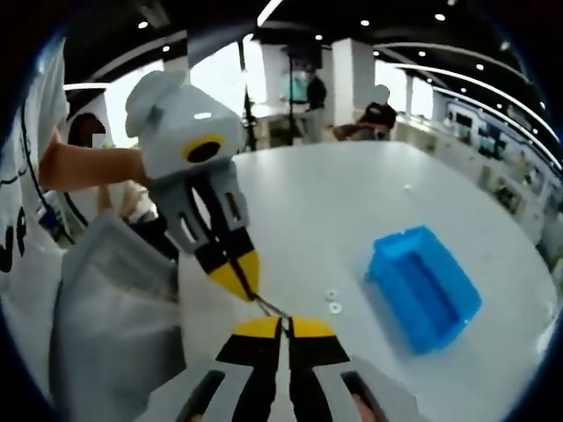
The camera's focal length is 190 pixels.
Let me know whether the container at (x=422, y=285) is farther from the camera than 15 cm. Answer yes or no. Yes.
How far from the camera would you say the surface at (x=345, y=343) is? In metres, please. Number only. 0.182
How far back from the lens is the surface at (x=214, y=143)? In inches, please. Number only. 4.3
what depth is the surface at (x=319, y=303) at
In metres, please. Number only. 0.226
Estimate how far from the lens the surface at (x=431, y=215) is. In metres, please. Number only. 0.357
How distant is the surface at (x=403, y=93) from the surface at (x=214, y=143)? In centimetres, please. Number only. 528.1
